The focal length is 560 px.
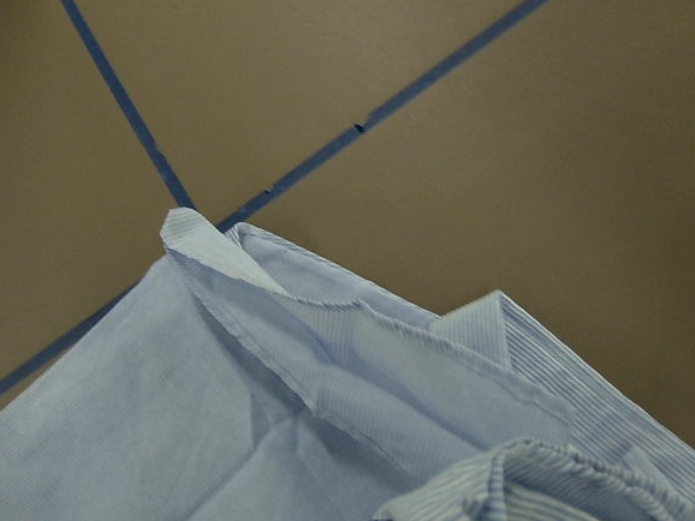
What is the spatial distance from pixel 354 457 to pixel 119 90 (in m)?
0.32

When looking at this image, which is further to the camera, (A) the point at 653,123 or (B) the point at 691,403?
(A) the point at 653,123

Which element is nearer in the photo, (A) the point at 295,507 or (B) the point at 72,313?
(A) the point at 295,507

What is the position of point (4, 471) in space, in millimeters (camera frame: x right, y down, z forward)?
(-206, 127, 335)

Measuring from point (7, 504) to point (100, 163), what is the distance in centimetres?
23.0

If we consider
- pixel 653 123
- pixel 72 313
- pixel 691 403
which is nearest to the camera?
pixel 691 403

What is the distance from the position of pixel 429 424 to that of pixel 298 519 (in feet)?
0.29

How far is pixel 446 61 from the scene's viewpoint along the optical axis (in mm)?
362

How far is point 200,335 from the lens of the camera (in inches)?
13.25

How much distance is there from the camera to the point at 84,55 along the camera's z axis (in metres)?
0.44

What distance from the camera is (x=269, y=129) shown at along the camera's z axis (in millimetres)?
380

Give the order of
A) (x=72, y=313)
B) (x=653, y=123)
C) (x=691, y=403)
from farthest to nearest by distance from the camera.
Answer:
(x=72, y=313) → (x=653, y=123) → (x=691, y=403)

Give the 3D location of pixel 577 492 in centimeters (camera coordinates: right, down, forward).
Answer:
(7.9, 8.0, 19.2)

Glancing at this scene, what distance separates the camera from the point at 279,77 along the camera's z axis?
39.1cm

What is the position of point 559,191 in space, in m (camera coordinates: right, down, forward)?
(0.122, -0.040, 0.320)

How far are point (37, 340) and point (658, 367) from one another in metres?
0.38

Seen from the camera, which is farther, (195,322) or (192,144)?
(192,144)

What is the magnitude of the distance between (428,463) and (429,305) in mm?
85

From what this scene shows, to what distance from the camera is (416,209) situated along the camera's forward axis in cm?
33.6

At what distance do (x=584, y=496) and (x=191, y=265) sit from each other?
24.0 cm

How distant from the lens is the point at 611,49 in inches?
13.27

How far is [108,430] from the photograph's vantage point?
33.2 centimetres

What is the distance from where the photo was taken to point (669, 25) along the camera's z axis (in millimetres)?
333
